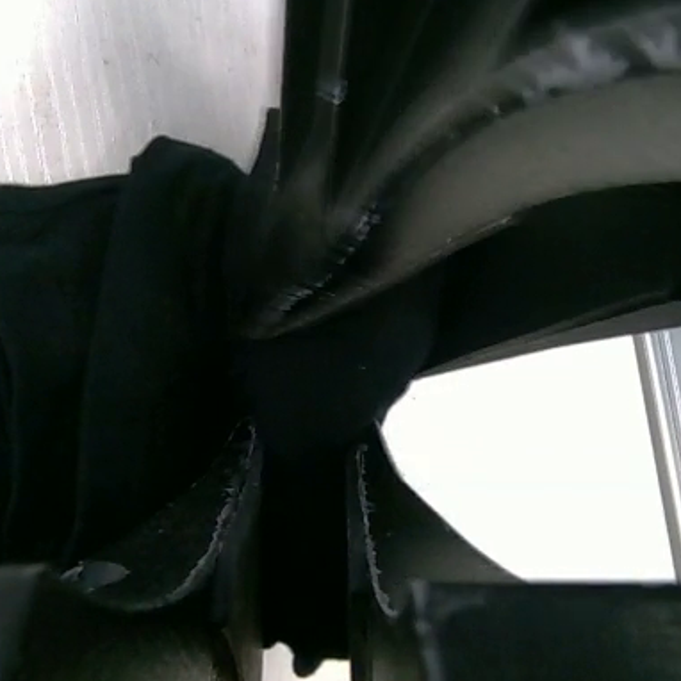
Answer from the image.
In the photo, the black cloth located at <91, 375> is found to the left of the gripper.
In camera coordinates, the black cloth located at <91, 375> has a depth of 0.14 m.
